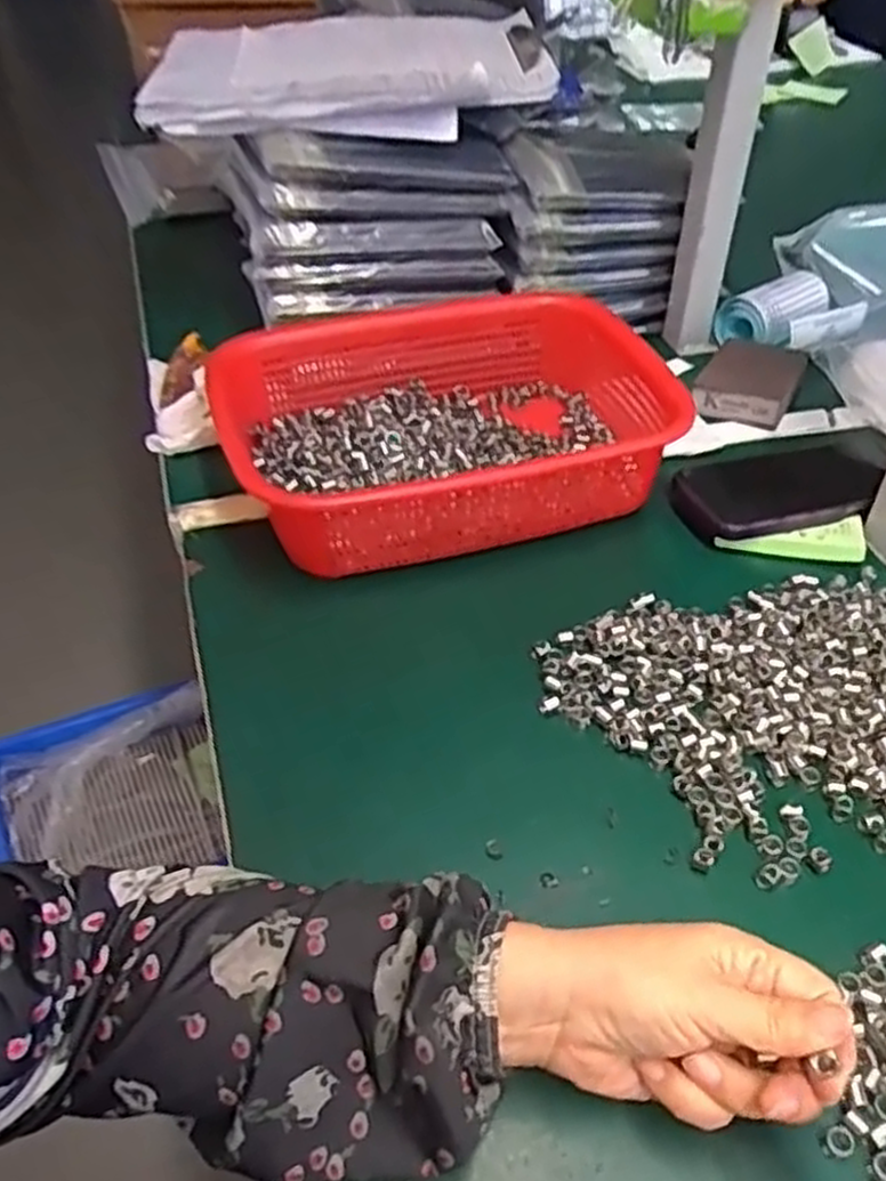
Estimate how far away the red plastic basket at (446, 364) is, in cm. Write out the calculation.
Edges: (228, 469), (688, 392)
Physical size ≈ 31.2 cm
Size in the image = sqrt((688 - 228)^2 + (469 - 392)^2) = 466 px
Focal length ≈ 880 px
Distance from the camera = focal length * physical size / size in the image = 880 * 31.2 / 466 = 58.9 cm
